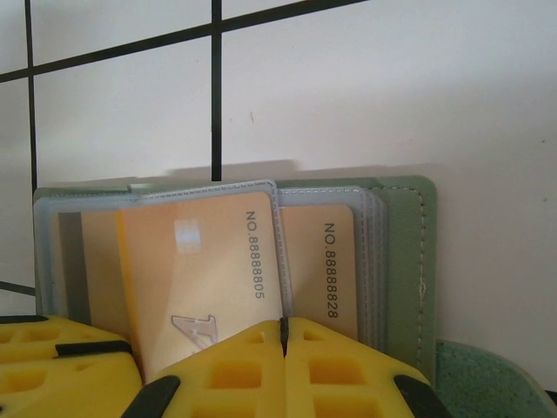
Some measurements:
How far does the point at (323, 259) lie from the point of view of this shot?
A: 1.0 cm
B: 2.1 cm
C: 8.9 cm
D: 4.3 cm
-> C
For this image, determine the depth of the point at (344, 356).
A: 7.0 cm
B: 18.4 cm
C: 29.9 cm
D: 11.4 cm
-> A
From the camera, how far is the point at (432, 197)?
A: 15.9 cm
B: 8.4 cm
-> B
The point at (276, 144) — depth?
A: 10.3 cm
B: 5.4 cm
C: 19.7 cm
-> A
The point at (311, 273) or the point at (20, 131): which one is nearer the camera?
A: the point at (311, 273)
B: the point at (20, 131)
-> A
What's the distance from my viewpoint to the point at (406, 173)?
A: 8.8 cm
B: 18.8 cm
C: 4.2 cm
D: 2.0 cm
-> A
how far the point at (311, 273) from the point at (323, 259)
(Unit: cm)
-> 0.5 cm
